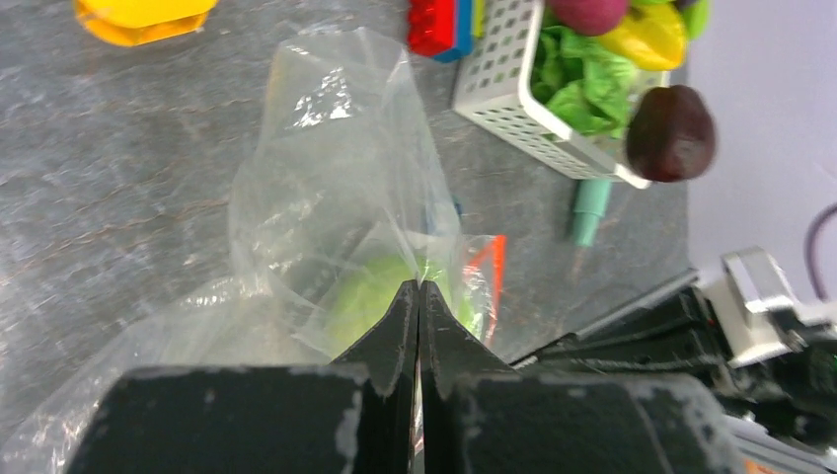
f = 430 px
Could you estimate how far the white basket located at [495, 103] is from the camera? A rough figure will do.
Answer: 32cm
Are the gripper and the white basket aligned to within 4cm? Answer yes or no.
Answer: No
